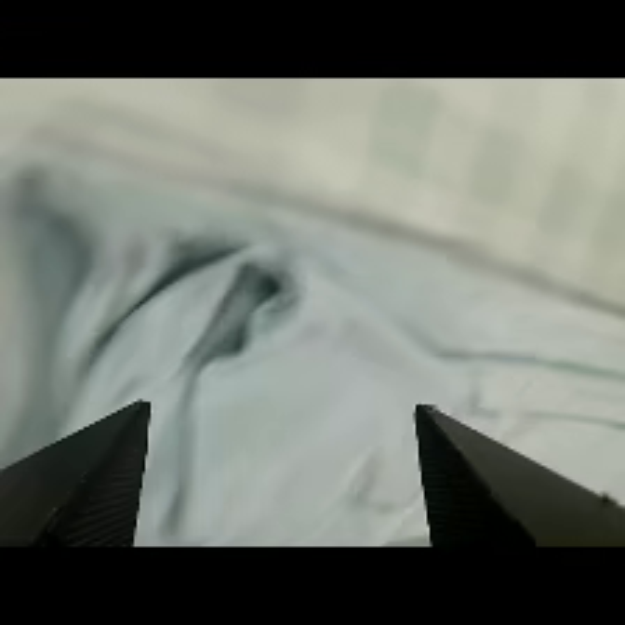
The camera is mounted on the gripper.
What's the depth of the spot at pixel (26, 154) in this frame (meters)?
0.200 meters
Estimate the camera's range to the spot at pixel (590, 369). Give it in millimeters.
502 millimeters
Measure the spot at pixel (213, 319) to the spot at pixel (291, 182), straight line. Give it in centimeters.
6.3 centimeters
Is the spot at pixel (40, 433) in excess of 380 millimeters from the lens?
No
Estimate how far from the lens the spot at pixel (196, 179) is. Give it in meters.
0.239 meters
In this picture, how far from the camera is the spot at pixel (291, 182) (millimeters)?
267 millimeters
